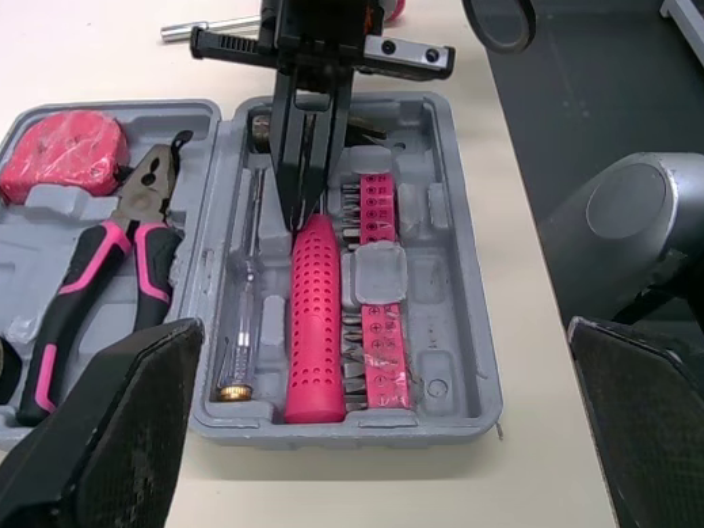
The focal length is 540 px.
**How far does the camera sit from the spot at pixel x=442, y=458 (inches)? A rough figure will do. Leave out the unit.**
8

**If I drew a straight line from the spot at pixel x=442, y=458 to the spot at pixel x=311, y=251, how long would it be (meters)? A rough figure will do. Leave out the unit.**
0.10

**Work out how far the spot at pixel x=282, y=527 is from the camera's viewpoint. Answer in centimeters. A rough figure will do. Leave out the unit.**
19

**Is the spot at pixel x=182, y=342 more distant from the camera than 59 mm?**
yes

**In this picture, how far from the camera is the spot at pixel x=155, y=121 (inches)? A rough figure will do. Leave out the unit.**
12

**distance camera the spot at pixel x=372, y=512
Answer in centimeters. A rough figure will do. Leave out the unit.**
19

